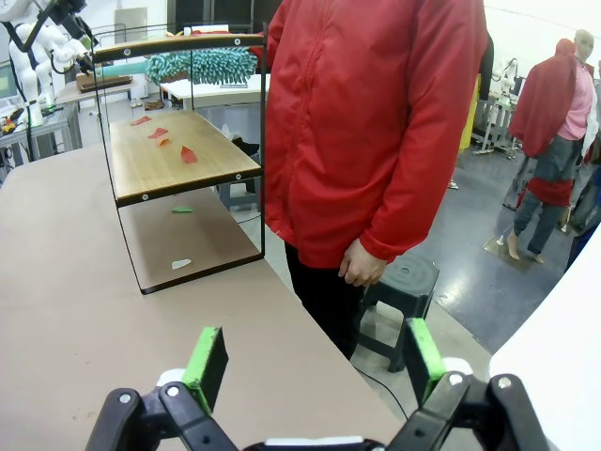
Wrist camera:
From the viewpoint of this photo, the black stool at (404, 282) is 1219mm away.
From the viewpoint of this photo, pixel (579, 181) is 2291mm away.
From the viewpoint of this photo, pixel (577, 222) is 2439mm away.
